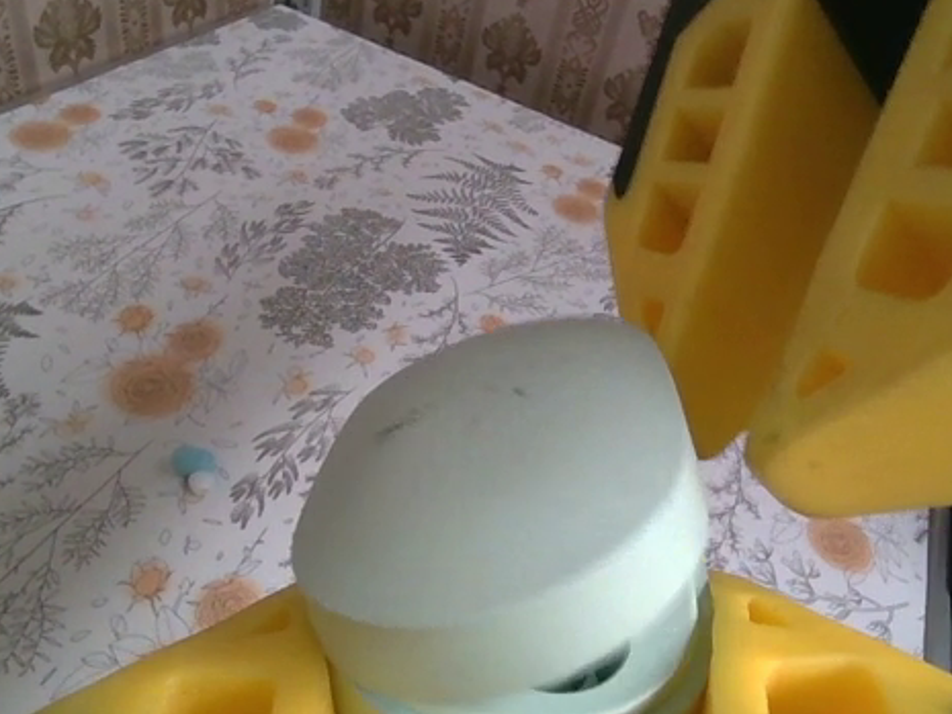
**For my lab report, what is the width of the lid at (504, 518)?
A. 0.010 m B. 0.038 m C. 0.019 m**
B.

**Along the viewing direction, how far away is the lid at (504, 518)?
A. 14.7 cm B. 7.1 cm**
B.

